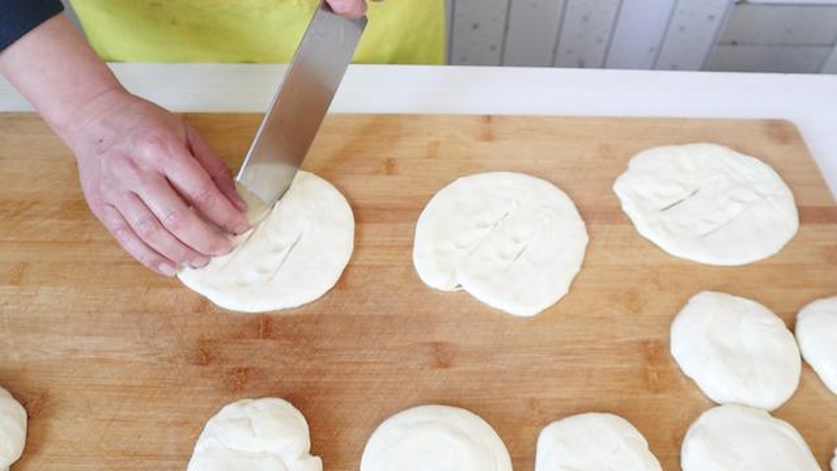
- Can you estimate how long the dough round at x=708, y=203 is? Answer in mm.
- 140 mm
